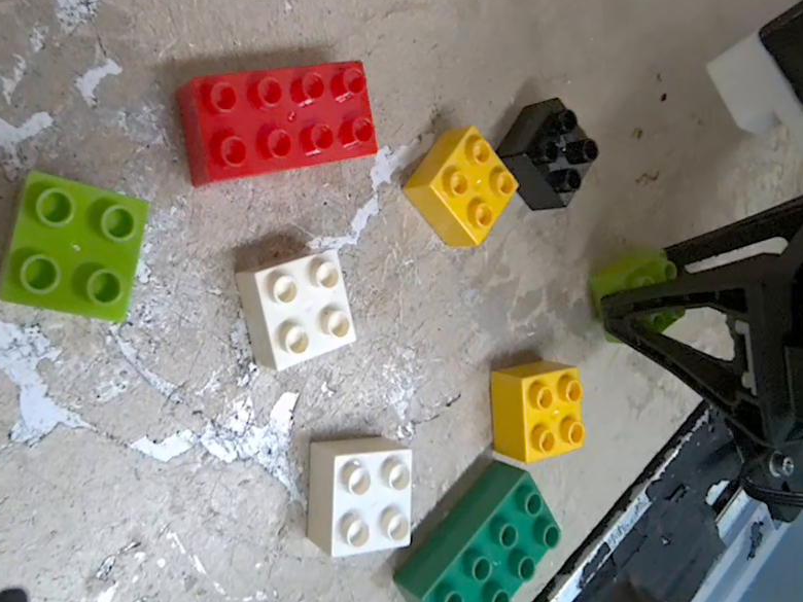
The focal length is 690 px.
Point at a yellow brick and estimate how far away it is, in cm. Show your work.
Pixel: (457, 190)
Endpoints: (430, 150), (493, 224)
Size in the image = sqrt((493 - 430)**2 + (224 - 150)**2) = 97 px
Physical size ~ 3.6 cm
Distance from the camera = focal length * physical size / size in the image = 690 * 3.6 / 97 = 25.6 cm
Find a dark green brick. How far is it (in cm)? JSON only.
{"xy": [464, 572], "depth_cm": 26.0}
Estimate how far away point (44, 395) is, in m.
0.211
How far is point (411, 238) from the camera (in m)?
0.277
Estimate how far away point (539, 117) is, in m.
0.288
